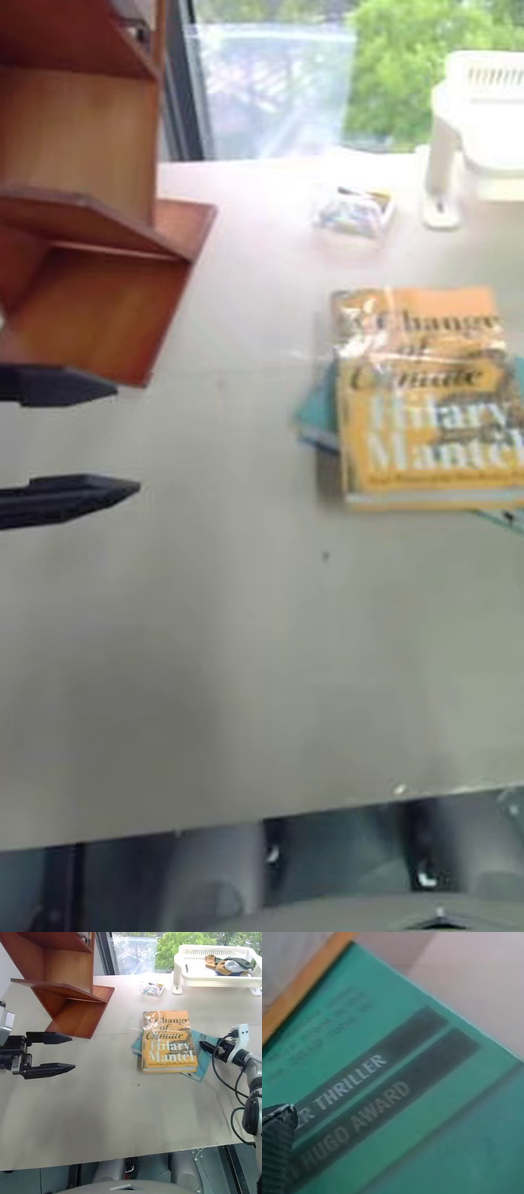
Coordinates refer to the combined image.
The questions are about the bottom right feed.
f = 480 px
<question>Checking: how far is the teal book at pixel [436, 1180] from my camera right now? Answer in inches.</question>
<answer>About 3.3 in.</answer>
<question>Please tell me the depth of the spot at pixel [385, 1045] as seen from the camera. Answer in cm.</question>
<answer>Depth: 11.7 cm.</answer>
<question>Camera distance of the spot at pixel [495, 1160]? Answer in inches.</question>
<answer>The camera is 3.3 in from the spot at pixel [495, 1160].</answer>
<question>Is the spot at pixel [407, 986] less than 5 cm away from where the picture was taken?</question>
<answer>no</answer>
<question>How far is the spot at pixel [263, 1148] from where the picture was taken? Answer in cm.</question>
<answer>I'd say 8.2 cm.</answer>
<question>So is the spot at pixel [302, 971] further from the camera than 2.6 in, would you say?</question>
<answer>yes</answer>
